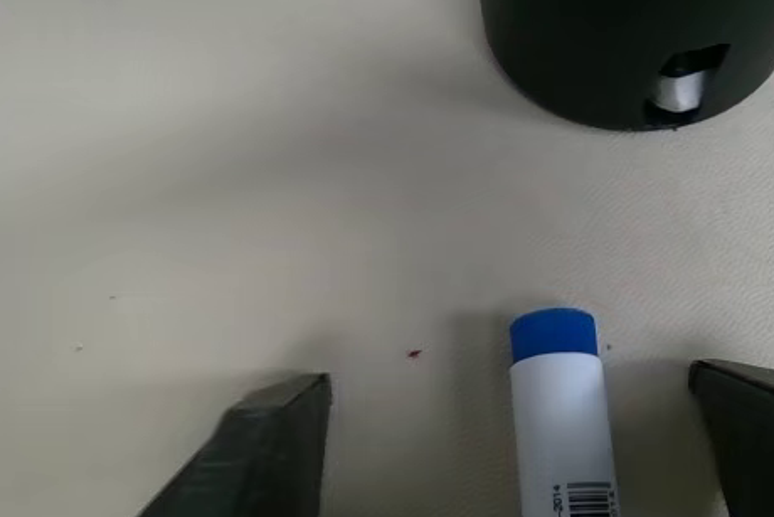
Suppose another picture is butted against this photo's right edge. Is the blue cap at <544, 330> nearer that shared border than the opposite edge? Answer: yes
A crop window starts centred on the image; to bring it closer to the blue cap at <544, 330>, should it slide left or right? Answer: right
